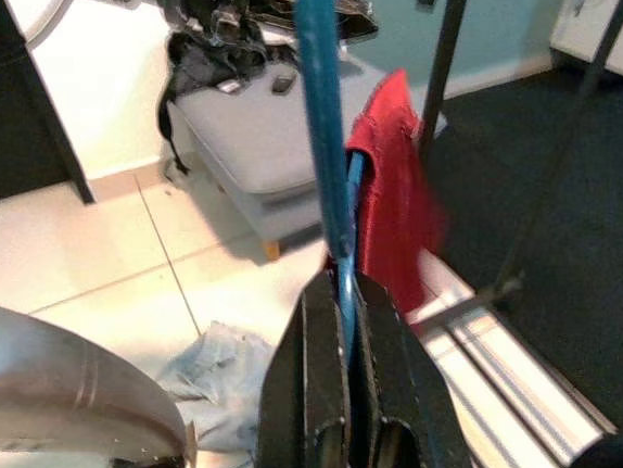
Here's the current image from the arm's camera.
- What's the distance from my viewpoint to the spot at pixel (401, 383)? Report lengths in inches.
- That's 2.8 in.
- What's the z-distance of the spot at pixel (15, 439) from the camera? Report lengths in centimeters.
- About 36.3 cm.
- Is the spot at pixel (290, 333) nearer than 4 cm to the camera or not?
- No
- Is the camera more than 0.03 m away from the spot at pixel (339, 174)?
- Yes
